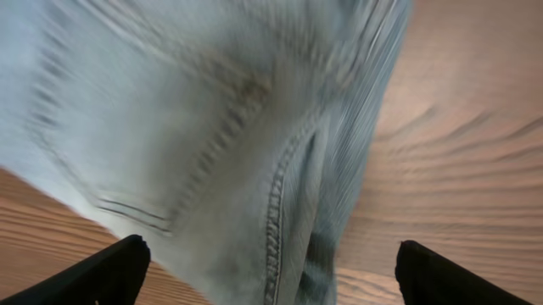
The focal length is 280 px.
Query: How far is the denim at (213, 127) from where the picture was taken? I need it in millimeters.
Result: approx. 200 millimeters
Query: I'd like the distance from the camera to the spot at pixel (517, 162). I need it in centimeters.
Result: approx. 17.7 centimeters
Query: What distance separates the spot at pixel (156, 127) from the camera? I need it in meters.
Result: approx. 0.205 meters
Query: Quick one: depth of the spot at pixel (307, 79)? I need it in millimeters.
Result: approx. 186 millimeters
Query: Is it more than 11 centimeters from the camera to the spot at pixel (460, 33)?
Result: yes
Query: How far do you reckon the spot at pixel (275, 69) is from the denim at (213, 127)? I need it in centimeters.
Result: approx. 6.1 centimeters
